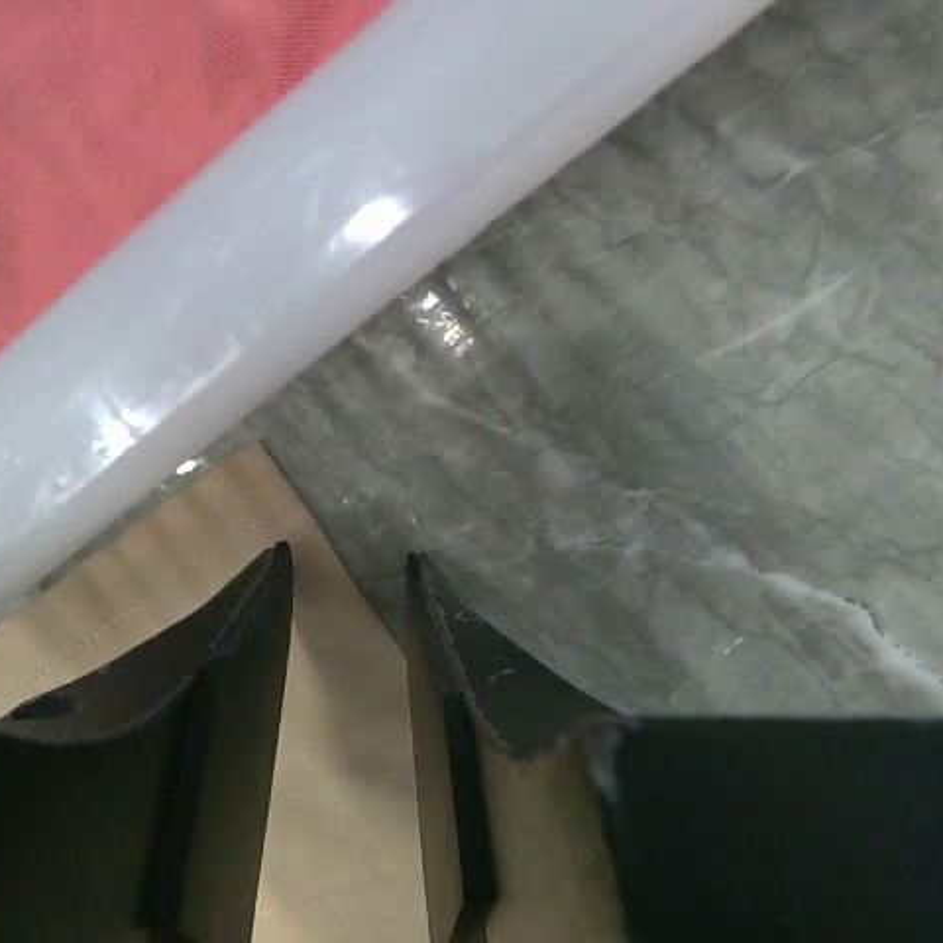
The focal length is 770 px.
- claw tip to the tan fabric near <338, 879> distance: 0.069 metres
